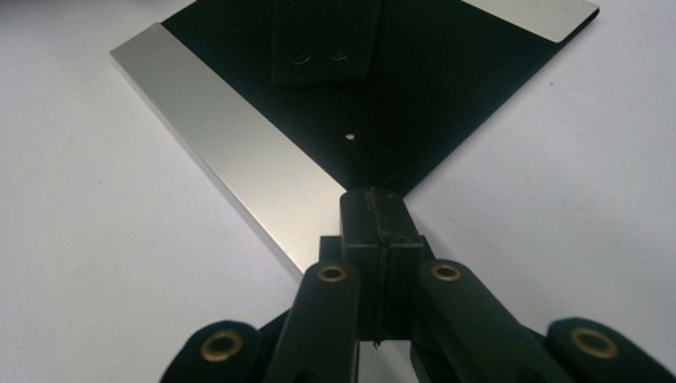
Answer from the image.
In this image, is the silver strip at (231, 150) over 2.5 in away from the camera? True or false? True.
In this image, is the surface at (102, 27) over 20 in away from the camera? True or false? False.
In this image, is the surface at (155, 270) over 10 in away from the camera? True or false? False.
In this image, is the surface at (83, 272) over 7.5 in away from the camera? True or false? False.
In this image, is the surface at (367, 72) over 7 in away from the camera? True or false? False.
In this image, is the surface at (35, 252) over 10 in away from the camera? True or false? False.
